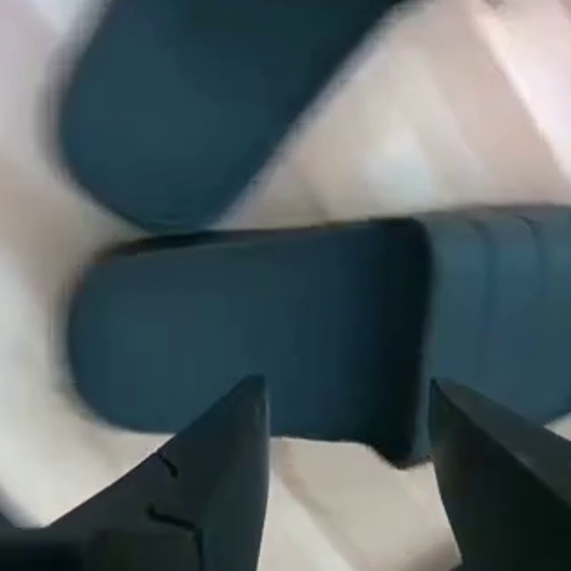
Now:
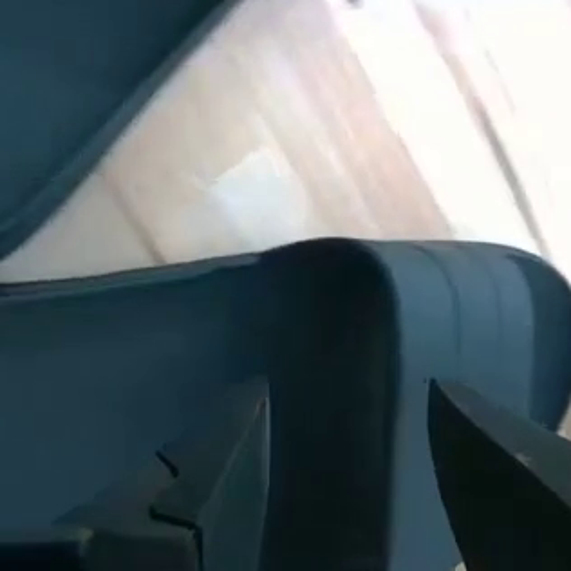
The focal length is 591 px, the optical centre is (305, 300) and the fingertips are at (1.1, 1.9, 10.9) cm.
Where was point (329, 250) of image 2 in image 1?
[402, 226]
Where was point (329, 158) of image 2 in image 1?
[456, 134]
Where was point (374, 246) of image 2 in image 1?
[430, 226]
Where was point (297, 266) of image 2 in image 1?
[381, 235]
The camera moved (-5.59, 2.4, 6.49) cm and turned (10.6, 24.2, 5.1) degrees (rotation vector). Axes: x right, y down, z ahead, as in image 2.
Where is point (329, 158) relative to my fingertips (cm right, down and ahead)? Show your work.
In image 1: (456, 134)
Lens distortion: small
With the camera's turn undone = (456, 134) rotated by (-10.6, -24.2, -5.1) degrees = (191, 249)
Parallax in x = 191 − 329 = -138 px
Pixels from centre = 191 − 305 = -114 px
Depth = (focal length × move right − pixels from centre × move ahead) ÷ parallax = (591 × (-5.59) − (-114) × 6.49) ÷ (-138) = (-3303.69 − (-739.86)) ÷ (-138) = -2563.83 ÷ (-138) = 18.6 cm
Right of the camera = (x − centre x) × depth ÷ focal length = (329 − 305) × 18.6 ÷ 591 = 0.8 cm
Down from the camera = (y − centre y) × depth ÷ focal length = (158 − 300) × 18.6 ÷ 591 = -4.5 cm
From the fingertips = (right, down, depth) − fingertips = (0.8, -4.5, 18.6) − (1.1, 1.9, 10.9) = (-0.3, -6.4, 7.7) cm
Between the fingers? no
